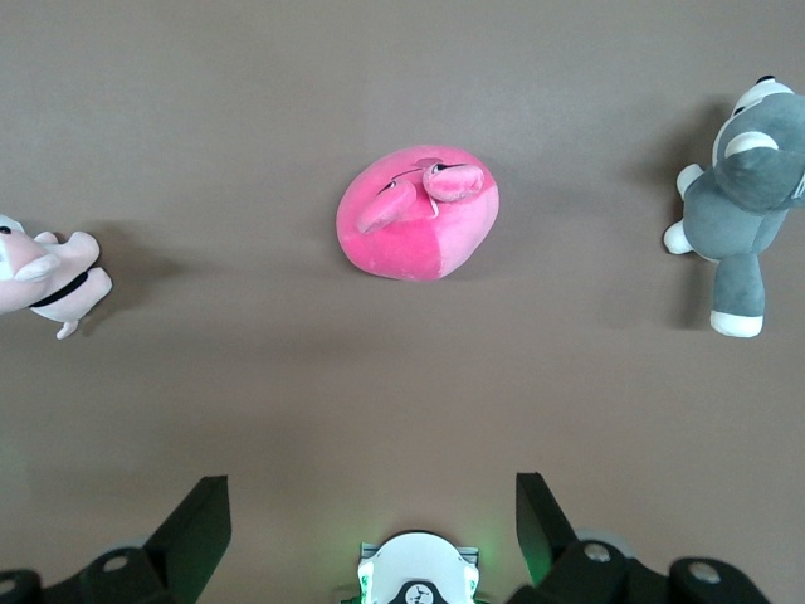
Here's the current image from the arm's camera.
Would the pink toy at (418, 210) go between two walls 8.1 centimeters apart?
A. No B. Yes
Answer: A. No
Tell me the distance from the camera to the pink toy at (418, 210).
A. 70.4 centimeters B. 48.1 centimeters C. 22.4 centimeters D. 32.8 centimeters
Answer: B. 48.1 centimeters
